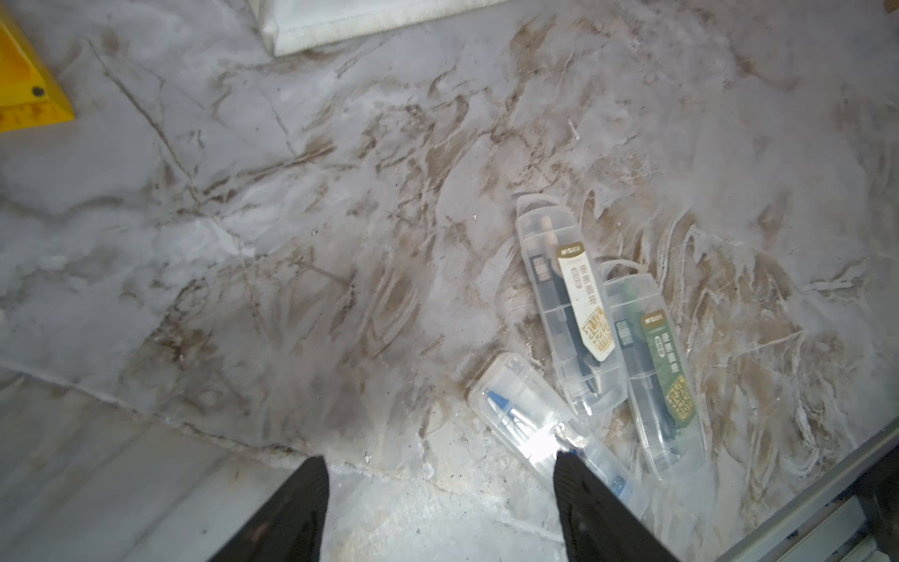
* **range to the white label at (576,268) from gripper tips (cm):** 15.5
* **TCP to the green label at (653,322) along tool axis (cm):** 11.8
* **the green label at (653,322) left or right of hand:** right
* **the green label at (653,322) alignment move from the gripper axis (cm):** right: 14.1 and down: 2.5
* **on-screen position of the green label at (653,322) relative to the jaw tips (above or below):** above
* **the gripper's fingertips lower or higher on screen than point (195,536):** higher
